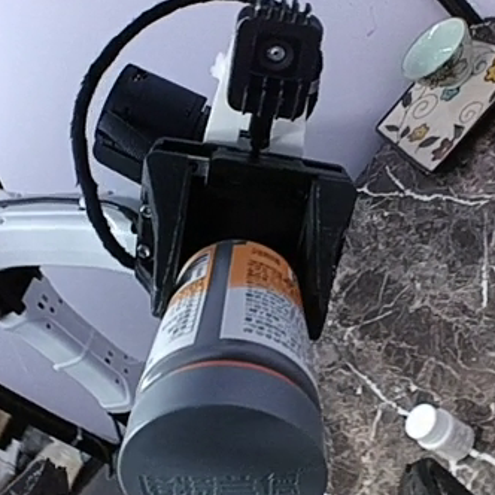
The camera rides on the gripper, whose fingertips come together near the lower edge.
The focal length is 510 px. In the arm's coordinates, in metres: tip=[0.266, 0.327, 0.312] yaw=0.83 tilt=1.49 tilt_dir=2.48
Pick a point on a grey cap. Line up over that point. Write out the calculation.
Grey cap: at (221, 464)
Going straight down, the gripper lands: right of the picture
Gap right in the picture ~ -0.009 m
Gap up in the picture ~ 0.013 m
Picture right, in the arm's axes = (cos(yaw), sin(yaw)) = (cos(0.83), sin(0.83)) = (0.675, 0.738)
Picture up, in the arm's axes = (-sin(yaw), cos(yaw)) = (-0.738, 0.675)
Move = gap right * picture right + gap up * picture up = -0.009 * (0.675, 0.738) + 0.013 * (-0.738, 0.675) = (-0.016, 0.002) m
New position = tip + move = (0.266, 0.327) + (-0.016, 0.002) = (0.250, 0.329) m
Distance to move = sqrt((-0.016)**2 + 0.002**2) = 0.016 m
Lined up before the move (within 0.02 m)? 0.016 < 0.02, so yes
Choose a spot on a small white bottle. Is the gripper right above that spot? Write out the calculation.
Small white bottle: at (433, 427)
Going straight down, the gripper lands: right of the picture
Gap right in the picture ~ -0.060 m
Gap up in the picture ~ 0.161 m
Picture right, in the arm's axes = (cos(yaw), sin(yaw)) = (cos(0.83), sin(0.83)) = (0.675, 0.738)
Picture up, in the arm's axes = (-sin(yaw), cos(yaw)) = (-0.738, 0.675)
Move = gap right * picture right + gap up * picture up = -0.060 * (0.675, 0.738) + 0.161 * (-0.738, 0.675) = (-0.159, 0.064) m
New position = tip + move = (0.266, 0.327) + (-0.159, 0.064) = (0.107, 0.391) m
Distance to move = sqrt((-0.159)**2 + 0.064**2) = 0.171 m
Lined up (within 0.02 m)? 0.171 >= 0.02, so no
